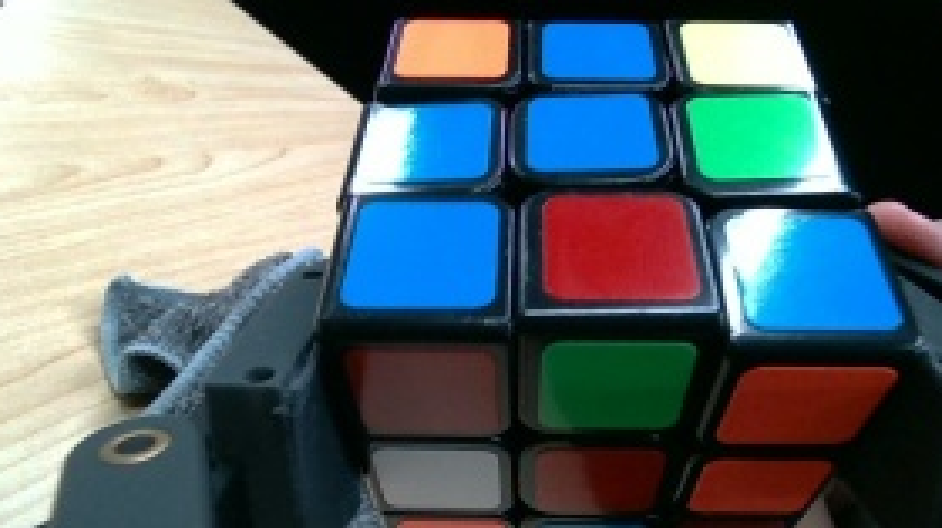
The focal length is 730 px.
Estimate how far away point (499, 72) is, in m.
0.096
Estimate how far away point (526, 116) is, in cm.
9.0
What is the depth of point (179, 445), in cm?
7.1
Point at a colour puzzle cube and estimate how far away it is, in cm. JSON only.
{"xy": [617, 331], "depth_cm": 7.2}
